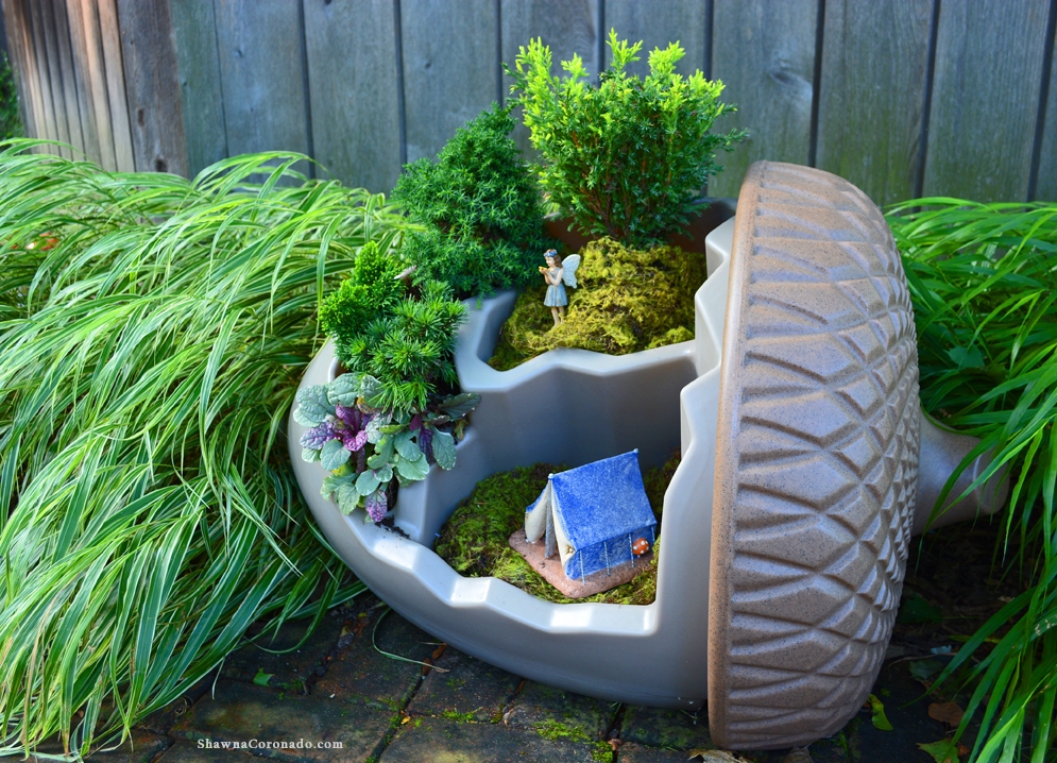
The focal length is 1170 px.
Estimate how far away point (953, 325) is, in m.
1.144
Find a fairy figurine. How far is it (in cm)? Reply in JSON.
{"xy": [559, 282], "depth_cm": 107.4}
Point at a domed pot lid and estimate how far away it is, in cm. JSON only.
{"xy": [810, 459], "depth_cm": 81.6}
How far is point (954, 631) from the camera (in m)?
1.054
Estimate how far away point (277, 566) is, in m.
1.093
